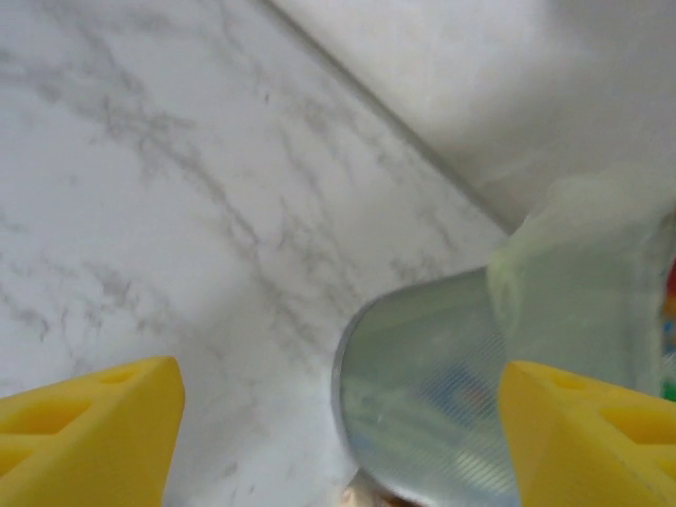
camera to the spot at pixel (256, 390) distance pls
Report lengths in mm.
368 mm
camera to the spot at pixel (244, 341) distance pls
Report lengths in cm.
37.1 cm
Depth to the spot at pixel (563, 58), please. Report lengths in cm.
42.3 cm
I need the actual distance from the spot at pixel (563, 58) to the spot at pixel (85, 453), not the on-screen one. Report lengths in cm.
50.8 cm
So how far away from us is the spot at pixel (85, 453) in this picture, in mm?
62 mm
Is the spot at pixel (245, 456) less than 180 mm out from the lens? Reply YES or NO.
NO
